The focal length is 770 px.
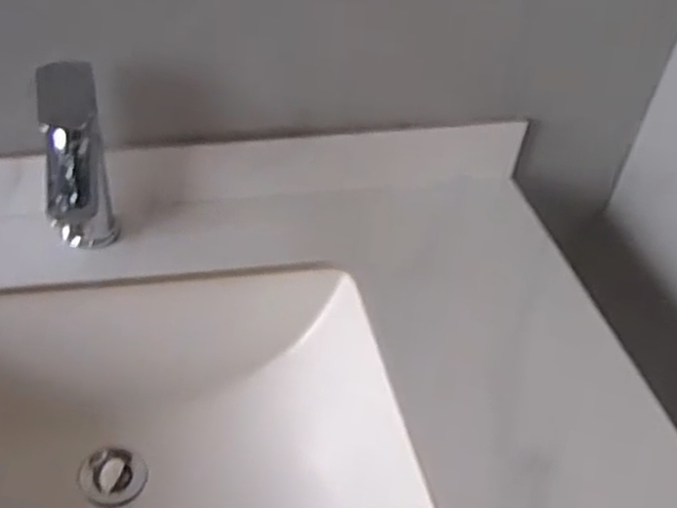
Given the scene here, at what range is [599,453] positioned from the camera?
0.55 m

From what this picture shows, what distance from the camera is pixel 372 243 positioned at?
76.0 centimetres

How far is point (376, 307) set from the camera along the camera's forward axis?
2.120ft

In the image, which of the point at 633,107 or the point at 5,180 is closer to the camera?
the point at 5,180

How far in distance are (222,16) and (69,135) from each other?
0.21m

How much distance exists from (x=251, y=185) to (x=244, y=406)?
21.7 cm

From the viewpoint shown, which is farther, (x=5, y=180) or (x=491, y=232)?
(x=491, y=232)

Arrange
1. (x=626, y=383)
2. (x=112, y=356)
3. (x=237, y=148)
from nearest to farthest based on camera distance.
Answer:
(x=626, y=383), (x=112, y=356), (x=237, y=148)

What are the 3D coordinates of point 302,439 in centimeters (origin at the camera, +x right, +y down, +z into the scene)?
(-2.8, 14.4, 59.2)

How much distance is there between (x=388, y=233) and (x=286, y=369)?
0.630ft

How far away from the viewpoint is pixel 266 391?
63.3cm

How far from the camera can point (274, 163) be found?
0.73 m

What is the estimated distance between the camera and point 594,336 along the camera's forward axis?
2.021ft

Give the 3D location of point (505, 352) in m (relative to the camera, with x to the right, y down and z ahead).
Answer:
(0.123, 0.075, 0.602)

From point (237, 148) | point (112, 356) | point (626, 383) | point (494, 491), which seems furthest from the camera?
point (237, 148)

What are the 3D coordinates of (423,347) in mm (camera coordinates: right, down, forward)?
(63, 72, 604)

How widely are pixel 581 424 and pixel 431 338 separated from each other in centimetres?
12.1

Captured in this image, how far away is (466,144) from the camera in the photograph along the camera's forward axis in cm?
75.0

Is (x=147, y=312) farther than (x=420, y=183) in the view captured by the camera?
No

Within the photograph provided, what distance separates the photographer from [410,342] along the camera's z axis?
0.61 metres

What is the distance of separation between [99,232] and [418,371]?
0.29m

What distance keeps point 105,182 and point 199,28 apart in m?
0.17

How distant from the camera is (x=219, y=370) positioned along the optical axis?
715mm
